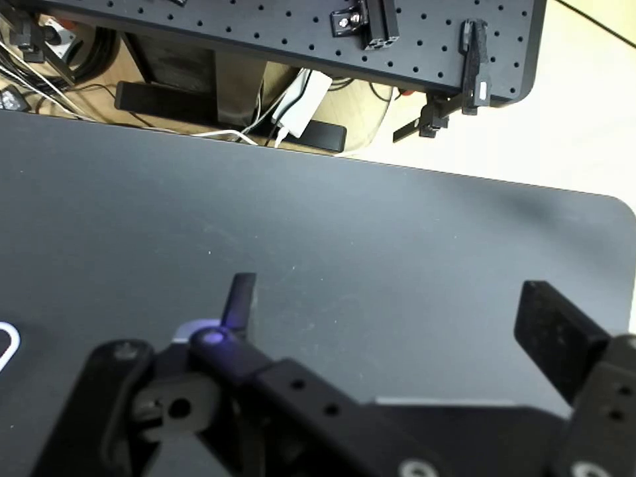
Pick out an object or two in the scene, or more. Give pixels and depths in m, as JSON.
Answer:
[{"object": "perforated black board", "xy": [283, 27], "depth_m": 0.523}]

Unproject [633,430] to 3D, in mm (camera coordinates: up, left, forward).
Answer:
(-32, -53, 83)

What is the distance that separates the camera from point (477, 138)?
58.82 inches

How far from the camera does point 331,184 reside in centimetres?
57.4

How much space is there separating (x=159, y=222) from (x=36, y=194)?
131mm

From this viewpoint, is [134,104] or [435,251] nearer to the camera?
[435,251]

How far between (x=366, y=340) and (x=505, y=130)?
1.15 metres

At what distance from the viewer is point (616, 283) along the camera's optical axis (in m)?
0.65

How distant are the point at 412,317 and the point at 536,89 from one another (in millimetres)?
1227

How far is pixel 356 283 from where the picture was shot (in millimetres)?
582

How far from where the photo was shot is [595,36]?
157.1cm

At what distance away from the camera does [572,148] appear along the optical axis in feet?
5.09

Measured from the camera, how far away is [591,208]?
64.1 centimetres

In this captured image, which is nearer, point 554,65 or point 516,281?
point 516,281

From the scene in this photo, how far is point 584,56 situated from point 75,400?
5.963 feet

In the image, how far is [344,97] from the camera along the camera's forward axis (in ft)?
4.60

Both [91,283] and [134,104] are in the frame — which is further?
[134,104]

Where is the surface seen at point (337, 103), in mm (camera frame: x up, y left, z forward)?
(386, -55, 1396)
